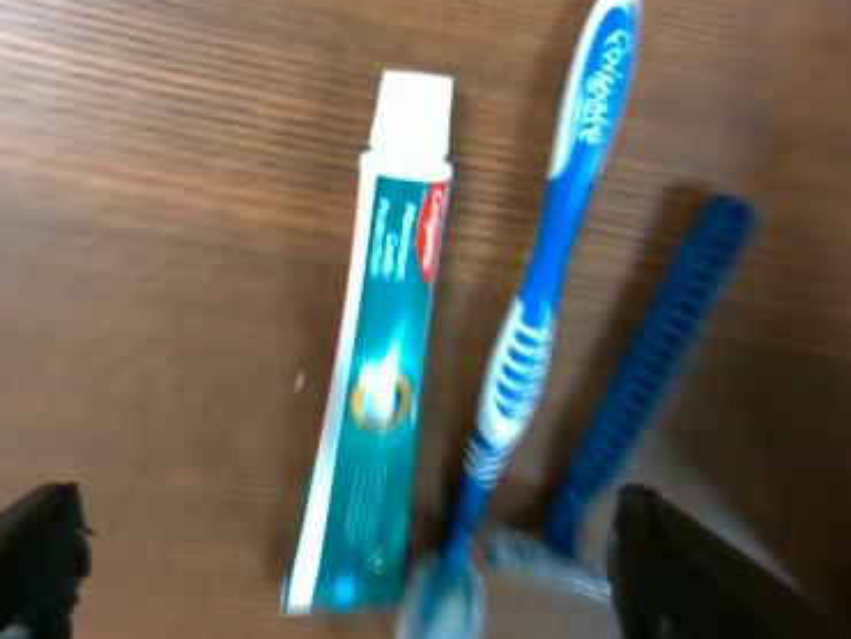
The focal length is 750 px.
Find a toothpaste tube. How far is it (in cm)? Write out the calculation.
Location: (346, 575)
Endpoints: (340, 610), (435, 76)
Size in pixels = √((435 − 340)² + (610 − 76)²) = 542 px
True size ≈ 13.8 cm
Depth = focal length × true size / size in pixels = 750 × 13.8 / 542 = 19.1 cm
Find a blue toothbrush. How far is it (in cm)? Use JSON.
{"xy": [438, 633], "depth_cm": 19.7}
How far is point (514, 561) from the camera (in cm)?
21.0
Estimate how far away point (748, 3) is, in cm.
18.5
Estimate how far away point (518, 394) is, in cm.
18.7
